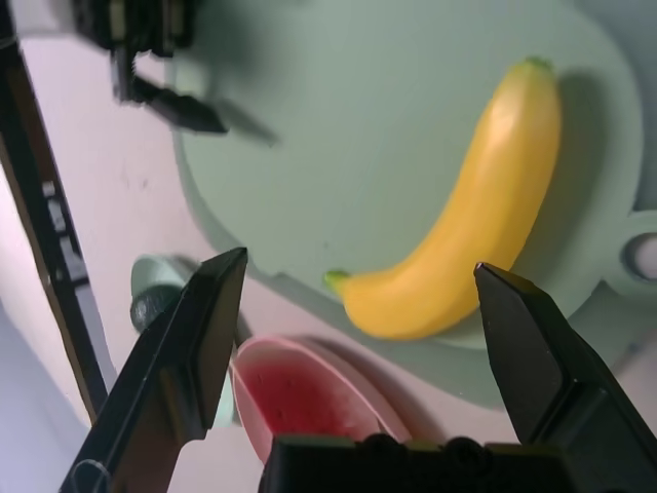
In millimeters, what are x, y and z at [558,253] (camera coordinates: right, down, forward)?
(93, 1, 162)

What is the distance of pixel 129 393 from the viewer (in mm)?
71

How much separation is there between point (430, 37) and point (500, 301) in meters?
0.122

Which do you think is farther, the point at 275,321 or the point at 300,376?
the point at 275,321

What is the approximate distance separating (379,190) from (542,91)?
99mm

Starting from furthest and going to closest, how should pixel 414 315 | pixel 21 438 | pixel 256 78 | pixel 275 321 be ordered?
pixel 21 438
pixel 275 321
pixel 256 78
pixel 414 315

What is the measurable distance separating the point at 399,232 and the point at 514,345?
0.121 m

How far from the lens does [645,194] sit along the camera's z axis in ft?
0.451

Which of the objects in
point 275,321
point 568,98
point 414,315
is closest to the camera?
point 568,98

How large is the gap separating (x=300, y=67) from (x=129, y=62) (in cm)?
11.0

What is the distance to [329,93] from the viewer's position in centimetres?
21.9

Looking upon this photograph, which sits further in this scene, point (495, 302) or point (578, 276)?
point (578, 276)

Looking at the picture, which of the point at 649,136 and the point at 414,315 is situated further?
the point at 414,315

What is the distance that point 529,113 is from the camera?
13.1 centimetres

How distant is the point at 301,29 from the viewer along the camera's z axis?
0.711ft

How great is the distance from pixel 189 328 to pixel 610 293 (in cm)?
15.4

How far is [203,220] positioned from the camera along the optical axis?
0.361 metres

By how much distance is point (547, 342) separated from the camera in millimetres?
85

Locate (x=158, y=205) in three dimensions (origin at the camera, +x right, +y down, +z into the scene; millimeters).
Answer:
(-175, -46, 424)

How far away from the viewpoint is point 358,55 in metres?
0.198

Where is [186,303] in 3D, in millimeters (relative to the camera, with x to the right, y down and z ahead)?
(-32, 12, 92)

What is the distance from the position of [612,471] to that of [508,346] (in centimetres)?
3.5

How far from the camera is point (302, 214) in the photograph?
265 millimetres
